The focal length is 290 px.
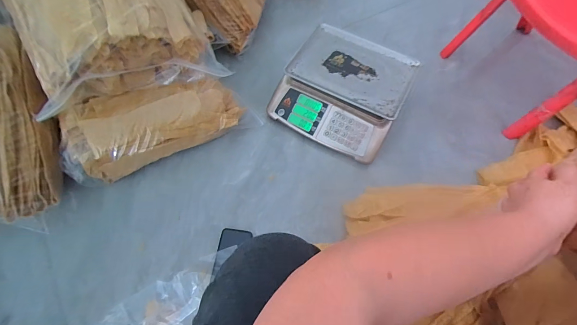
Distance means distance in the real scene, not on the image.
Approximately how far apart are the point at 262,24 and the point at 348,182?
691 mm

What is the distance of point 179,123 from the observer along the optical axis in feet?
2.42

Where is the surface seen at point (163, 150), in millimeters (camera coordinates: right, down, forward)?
(-327, -31, 768)

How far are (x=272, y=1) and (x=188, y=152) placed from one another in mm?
690

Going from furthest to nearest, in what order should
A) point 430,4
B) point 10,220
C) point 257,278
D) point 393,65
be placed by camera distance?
point 430,4 > point 393,65 > point 10,220 > point 257,278

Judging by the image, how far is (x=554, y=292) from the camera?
1.127 ft

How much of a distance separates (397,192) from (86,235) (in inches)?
31.21

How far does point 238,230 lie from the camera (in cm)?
74.0

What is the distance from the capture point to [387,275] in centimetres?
21.3

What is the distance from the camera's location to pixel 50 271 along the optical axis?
71.2 centimetres

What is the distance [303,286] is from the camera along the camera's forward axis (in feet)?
0.69

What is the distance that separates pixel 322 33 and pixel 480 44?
1.952 ft

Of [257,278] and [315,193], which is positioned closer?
[257,278]

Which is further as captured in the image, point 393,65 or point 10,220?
point 393,65

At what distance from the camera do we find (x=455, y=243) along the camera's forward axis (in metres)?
0.24

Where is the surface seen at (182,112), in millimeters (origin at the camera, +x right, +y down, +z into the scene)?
(-266, -126, 740)

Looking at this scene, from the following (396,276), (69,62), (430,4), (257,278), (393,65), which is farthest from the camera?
(430,4)

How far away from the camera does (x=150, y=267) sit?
2.291 ft

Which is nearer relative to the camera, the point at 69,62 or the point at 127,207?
the point at 69,62

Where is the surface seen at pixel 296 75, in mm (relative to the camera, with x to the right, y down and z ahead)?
(22, -250, 841)

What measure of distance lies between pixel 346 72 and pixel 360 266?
0.72 meters

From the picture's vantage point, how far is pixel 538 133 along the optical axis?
0.85 metres

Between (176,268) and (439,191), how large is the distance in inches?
25.93
